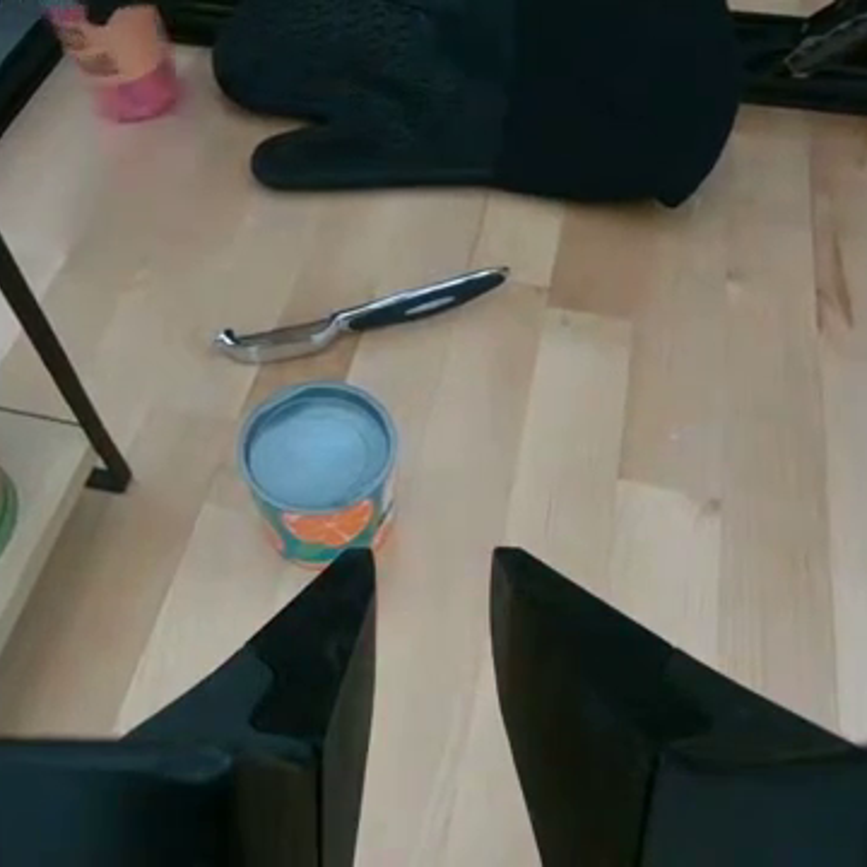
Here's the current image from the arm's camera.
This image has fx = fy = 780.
Operator: Approach-axis distance from fingertips to the small orange-label can located at <319, 470>, please. Use inches. Just the number.
Robot: 7.9
Operator: Approach-axis distance from fingertips to the metal utensil located at <362, 314>, please. Use inches. Just the number.
Robot: 12.4
Operator: Quick one: lateral offset from the jaws to the metal utensil located at <362, 314> (inches)? Just the number. Count left as positive.
Robot: +0.3
Operator: With a tolerance of 1in, is the gripper pointed at the small orange-label can located at <319, 470>? Yes or no?
Robot: no
